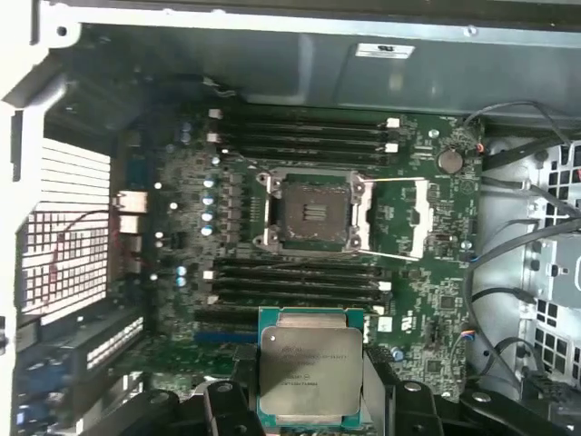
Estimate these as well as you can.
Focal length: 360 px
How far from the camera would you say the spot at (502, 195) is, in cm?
Around 32.7 centimetres
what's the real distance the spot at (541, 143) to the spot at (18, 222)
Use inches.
Around 15.2 inches
